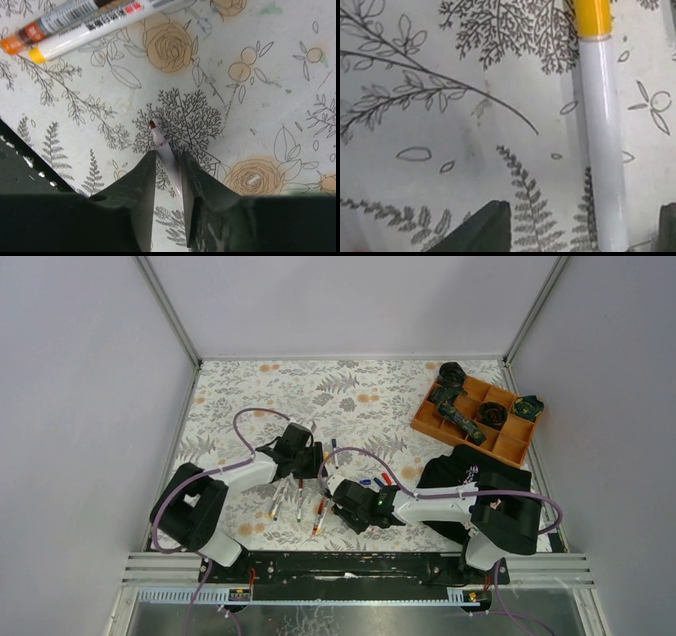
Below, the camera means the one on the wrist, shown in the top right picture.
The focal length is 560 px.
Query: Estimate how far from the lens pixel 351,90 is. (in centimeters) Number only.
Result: 14.2
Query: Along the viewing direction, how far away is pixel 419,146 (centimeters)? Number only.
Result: 15.0
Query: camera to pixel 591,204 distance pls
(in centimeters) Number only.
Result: 16.9
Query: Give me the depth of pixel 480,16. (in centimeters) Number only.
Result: 14.3
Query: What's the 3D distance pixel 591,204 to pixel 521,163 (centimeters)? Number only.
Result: 2.8
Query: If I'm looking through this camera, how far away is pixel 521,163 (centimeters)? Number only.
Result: 15.9
